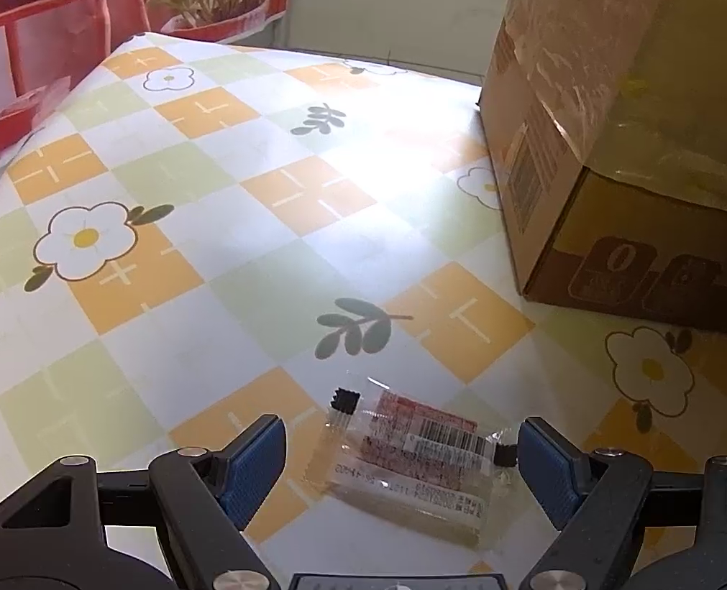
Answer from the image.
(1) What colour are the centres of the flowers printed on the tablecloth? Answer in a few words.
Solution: Yellow
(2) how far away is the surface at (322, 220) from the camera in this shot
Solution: about 28.1 cm
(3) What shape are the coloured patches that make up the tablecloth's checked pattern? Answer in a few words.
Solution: Squares or diamonds
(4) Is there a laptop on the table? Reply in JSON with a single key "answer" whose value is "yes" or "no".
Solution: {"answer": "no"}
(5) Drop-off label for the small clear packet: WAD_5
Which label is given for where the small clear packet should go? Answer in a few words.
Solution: WAD_5
